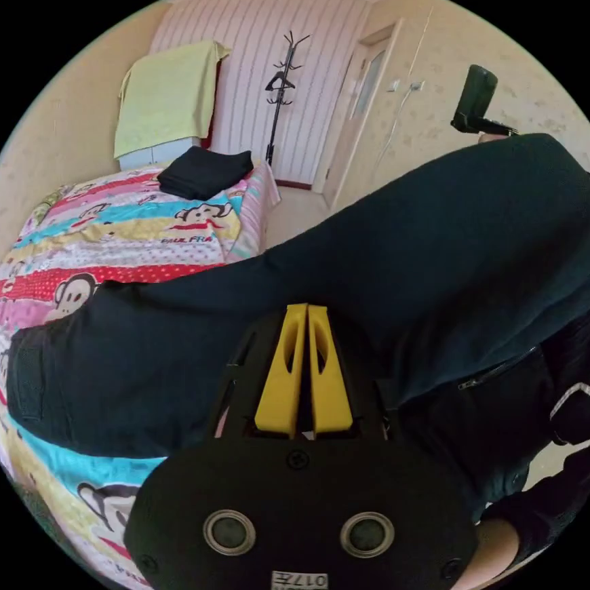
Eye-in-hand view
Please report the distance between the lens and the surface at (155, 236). 17 inches.
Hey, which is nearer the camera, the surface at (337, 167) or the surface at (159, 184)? The surface at (159, 184).
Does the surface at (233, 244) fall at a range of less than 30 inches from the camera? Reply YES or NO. YES.
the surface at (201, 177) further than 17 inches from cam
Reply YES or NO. YES.
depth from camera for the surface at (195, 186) 22 inches.
